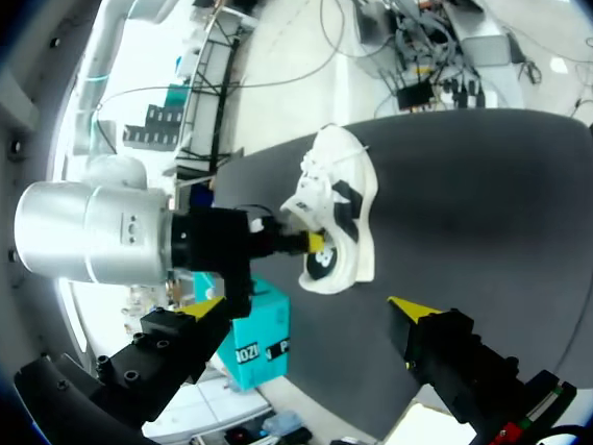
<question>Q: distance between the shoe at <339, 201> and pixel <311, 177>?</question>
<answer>About 5.7 centimeters.</answer>
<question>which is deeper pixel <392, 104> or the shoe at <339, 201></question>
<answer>Pixel <392, 104>.</answer>
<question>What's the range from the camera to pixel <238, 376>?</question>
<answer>About 52.0 centimeters.</answer>
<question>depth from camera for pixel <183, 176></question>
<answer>About 235.8 centimeters.</answer>
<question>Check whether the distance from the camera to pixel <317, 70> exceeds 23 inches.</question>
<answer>Yes.</answer>
